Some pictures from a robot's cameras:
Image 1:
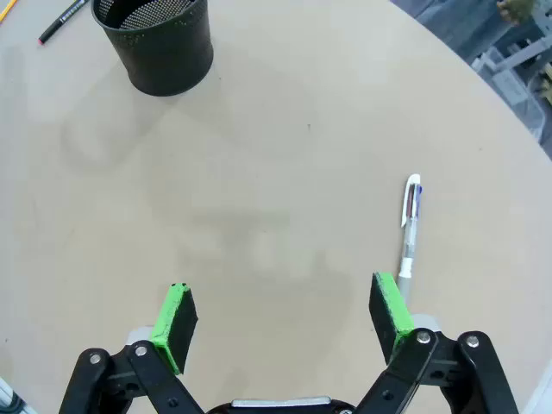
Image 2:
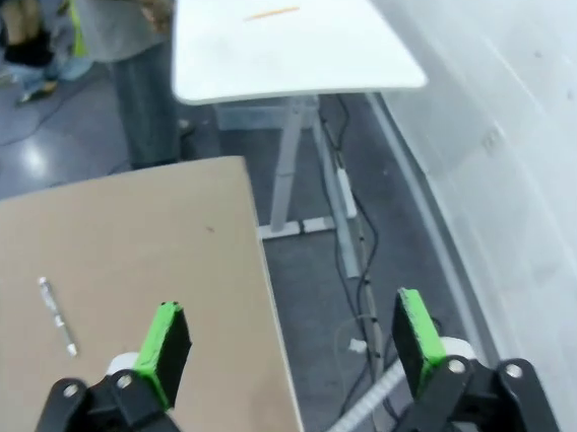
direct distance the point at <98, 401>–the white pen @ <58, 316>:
497mm
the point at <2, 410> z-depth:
380mm
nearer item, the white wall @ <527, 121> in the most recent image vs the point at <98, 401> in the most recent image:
The point at <98, 401> in the most recent image
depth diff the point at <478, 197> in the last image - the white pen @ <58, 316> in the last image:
883mm
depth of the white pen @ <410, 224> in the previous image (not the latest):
263mm
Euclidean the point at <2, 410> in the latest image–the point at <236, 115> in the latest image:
1672mm
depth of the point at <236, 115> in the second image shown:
1831mm
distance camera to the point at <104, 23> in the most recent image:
876mm
